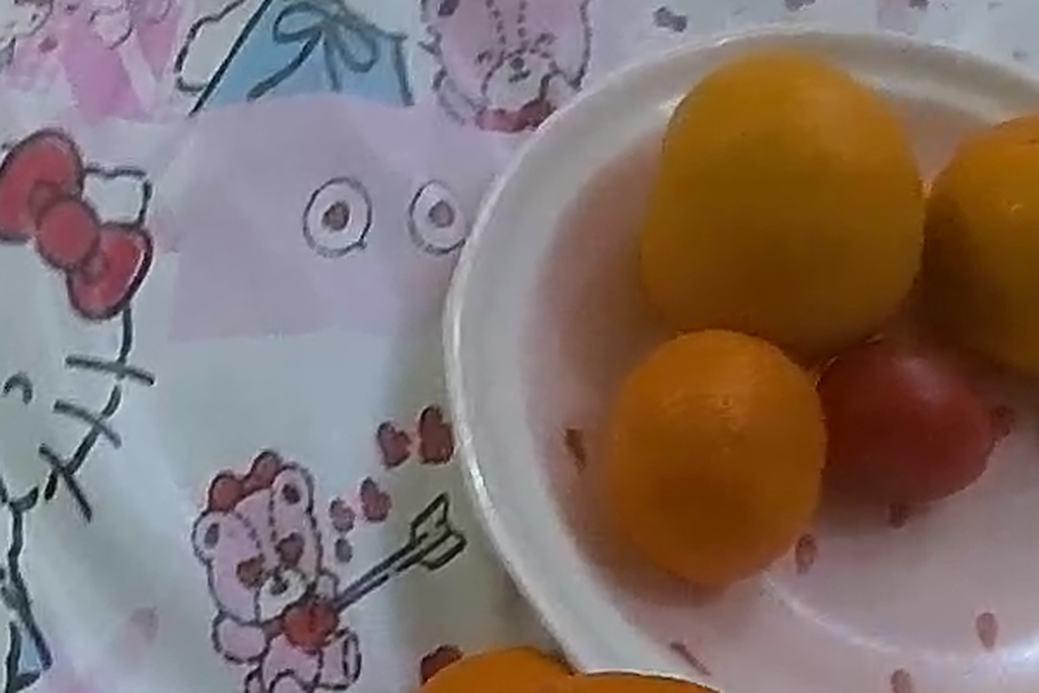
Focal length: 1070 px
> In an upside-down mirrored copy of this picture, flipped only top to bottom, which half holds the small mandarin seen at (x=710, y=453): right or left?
right
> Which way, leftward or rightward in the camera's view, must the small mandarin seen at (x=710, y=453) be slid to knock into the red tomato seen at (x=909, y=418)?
rightward
